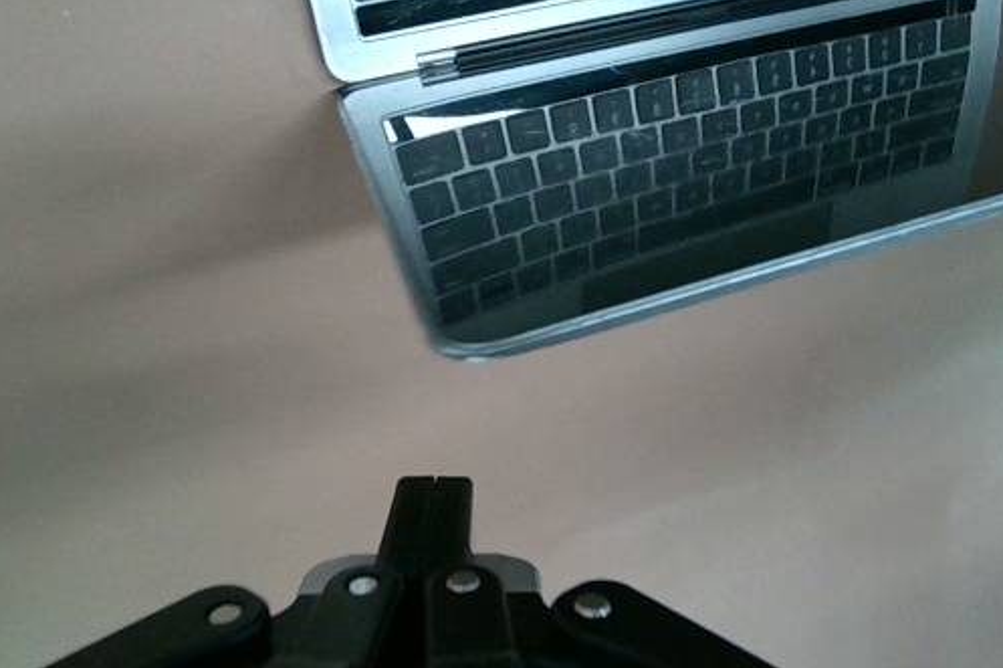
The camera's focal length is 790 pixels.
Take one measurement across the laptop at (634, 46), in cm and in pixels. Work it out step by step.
True span ≈ 22.8 cm
Endpoints: (321, 46), (995, 46)
Span in the image = 995 - 321 = 674 px
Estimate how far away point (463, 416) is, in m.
0.369
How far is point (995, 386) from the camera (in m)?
0.460
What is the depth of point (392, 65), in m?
0.295
